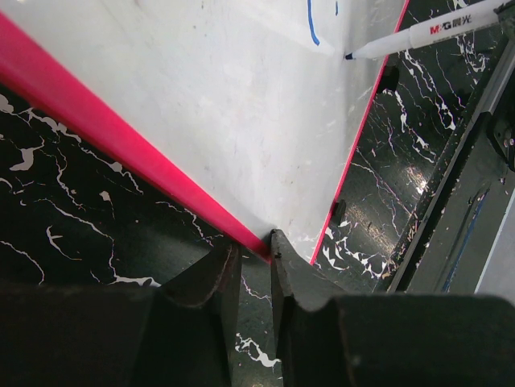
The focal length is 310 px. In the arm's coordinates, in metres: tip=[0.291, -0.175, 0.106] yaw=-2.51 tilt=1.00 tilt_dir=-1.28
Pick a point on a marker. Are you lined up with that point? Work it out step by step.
Marker: pixel (478, 16)
Going straight down, the gripper lands at: (254, 237)
Error right in the image ≈ 0.065 m
Error up in the image ≈ 0.092 m
Image right, in the arm's axes = (cos(yaw), sin(yaw)) = (cos(-2.51), sin(-2.51)) = (-0.807, -0.590)
Image up, in the arm's axes = (-sin(yaw), cos(yaw)) = (0.590, -0.807)
Move = error right × image right + error up × image up = 0.065 × (-0.807, -0.590) + 0.092 × (0.590, -0.807) = (0.002, -0.113) m
Goal = tip + move = (0.291, -0.175) + (0.002, -0.113) = (0.293, -0.288) m
Distance to move = √(0.002² + (-0.113)²) = 0.113 m
Lined up (within 0.02 m)? 0.113 ≥ 0.02, so no
